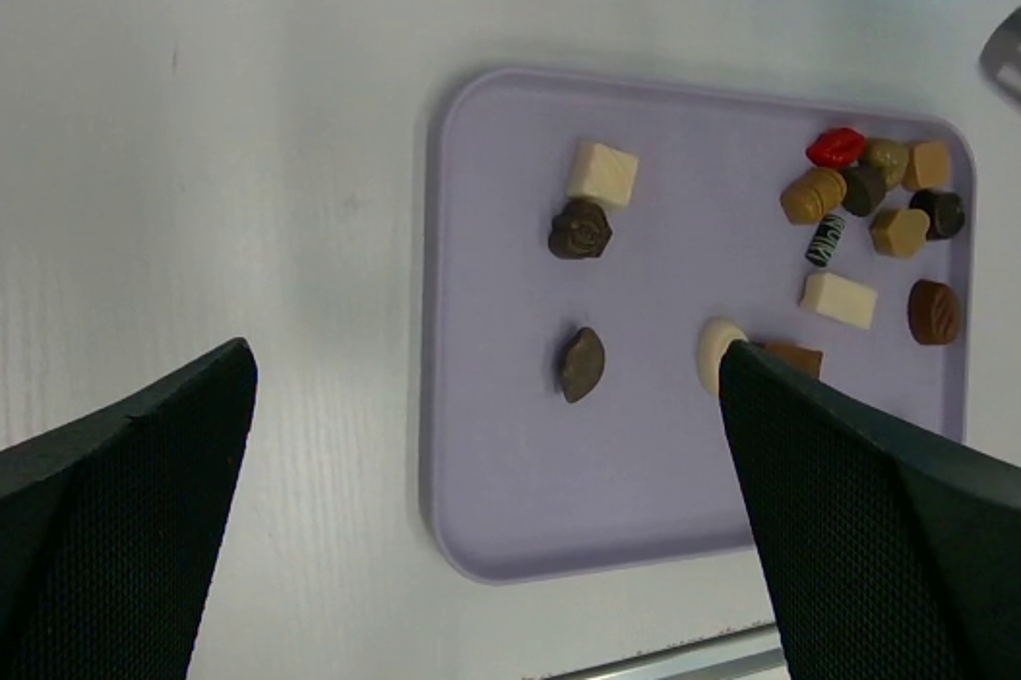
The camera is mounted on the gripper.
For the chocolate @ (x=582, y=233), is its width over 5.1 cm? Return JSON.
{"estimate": false}

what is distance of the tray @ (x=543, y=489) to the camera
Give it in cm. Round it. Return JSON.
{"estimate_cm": 34}

